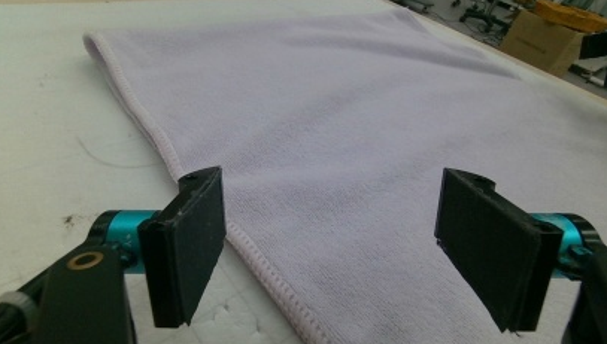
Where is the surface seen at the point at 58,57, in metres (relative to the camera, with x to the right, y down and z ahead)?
(-0.166, -0.078, 0.216)

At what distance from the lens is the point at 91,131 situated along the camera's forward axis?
0.171 m

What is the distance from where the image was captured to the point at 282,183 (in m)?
0.172

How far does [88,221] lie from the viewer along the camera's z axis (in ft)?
0.435

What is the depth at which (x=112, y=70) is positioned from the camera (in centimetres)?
21.0

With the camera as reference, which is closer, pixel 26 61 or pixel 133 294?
pixel 133 294

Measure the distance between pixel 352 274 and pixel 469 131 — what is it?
17.7 cm

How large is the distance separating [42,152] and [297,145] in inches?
5.14

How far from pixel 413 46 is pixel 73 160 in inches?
13.81

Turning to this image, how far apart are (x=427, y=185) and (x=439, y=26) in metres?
0.380

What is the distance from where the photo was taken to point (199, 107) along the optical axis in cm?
20.6

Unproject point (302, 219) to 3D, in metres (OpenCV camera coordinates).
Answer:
(-0.001, 0.023, 0.157)

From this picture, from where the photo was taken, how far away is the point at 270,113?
0.713 ft

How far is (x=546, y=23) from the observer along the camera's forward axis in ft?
7.134

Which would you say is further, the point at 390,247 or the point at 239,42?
the point at 239,42

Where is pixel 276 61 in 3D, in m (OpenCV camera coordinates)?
(-0.023, -0.094, 0.276)

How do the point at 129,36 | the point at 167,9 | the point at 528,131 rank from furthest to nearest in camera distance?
the point at 167,9, the point at 528,131, the point at 129,36

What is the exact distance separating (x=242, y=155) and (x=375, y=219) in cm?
8.0

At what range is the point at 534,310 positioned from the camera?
2.59 inches

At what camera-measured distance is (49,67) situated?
206 millimetres

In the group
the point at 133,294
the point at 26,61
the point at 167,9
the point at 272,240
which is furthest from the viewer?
the point at 167,9

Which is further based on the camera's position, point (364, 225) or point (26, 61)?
point (26, 61)

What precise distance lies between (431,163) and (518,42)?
2769 mm
